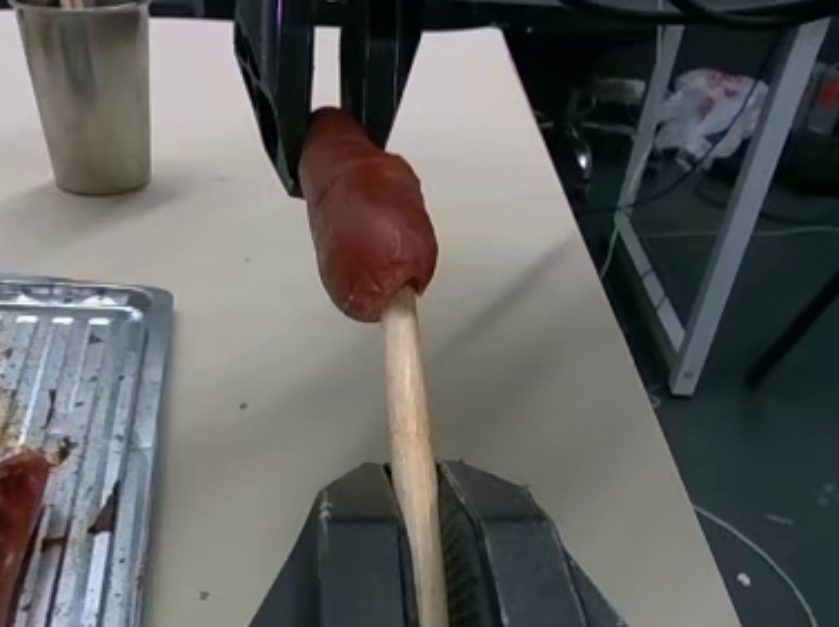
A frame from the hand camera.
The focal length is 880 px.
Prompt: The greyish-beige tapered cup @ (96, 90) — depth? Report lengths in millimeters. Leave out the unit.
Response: 391

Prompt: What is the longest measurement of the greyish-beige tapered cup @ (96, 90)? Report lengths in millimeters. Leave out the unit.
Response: 82

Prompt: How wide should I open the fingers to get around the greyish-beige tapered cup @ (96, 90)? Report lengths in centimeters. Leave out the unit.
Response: 5.1

